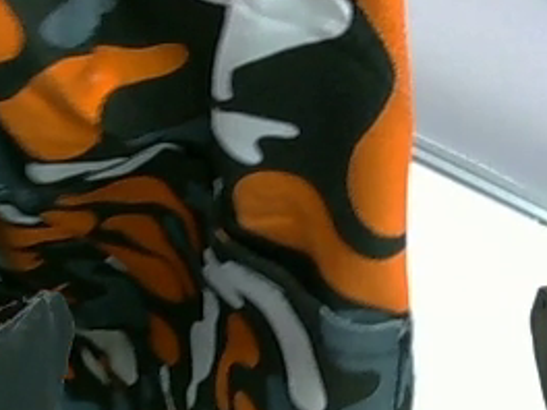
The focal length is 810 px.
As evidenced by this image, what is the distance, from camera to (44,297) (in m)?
0.142

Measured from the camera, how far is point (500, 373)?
1.815ft

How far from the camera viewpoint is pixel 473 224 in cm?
63.3

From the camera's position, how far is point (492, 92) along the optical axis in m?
0.662

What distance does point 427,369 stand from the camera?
553 mm

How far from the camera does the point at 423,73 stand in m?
0.686

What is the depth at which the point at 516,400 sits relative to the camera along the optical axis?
21.28 inches

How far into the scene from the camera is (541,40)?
2.000 feet

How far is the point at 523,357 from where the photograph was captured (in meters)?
0.563
